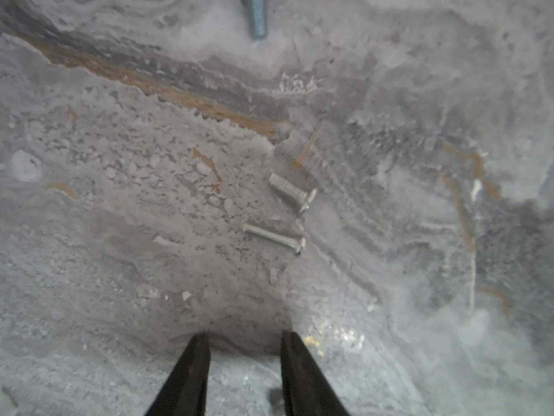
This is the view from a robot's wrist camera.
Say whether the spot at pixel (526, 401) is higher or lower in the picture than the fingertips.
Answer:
In the picture, the spot at pixel (526, 401) appears lower than the fingertips.
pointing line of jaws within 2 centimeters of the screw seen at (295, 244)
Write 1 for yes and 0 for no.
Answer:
0
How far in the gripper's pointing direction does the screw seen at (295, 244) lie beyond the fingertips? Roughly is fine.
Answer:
The screw seen at (295, 244): 0.01 meters.
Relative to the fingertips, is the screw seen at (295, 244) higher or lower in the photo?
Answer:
In the photo, the screw seen at (295, 244) appears higher than the fingertips.
